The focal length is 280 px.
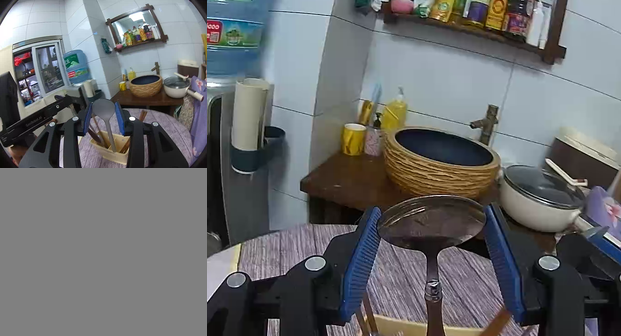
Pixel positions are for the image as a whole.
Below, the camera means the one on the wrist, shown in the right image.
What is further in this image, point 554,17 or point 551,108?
point 551,108

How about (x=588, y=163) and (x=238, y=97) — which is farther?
(x=588, y=163)

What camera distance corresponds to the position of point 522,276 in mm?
75

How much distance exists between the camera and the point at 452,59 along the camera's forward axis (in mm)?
1041

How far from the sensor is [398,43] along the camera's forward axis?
1.049 metres

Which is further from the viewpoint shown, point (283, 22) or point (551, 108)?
point (551, 108)

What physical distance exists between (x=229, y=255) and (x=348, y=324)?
10.39 inches

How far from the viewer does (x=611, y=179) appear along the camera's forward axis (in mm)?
876

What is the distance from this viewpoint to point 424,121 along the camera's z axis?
1.144 meters

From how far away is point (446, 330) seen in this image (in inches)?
10.48

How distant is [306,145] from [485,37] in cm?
73.7

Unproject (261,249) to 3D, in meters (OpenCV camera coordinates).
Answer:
(-0.307, 0.170, 0.484)

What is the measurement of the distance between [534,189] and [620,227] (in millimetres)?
321

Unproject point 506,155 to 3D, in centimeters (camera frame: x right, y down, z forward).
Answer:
(39.6, -5.0, 114.6)

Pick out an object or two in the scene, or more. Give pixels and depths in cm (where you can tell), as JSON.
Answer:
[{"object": "dark metal spoon", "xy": [433, 225], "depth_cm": 11.4}, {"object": "white lidded pot", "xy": [541, 198], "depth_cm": 71.1}, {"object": "purple striped cloth", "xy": [396, 271], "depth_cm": 53.9}, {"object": "woven basin", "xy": [442, 161]}]

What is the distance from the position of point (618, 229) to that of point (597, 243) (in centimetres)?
74.4

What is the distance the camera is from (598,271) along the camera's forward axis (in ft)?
0.337

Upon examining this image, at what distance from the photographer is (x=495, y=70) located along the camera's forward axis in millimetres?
1032
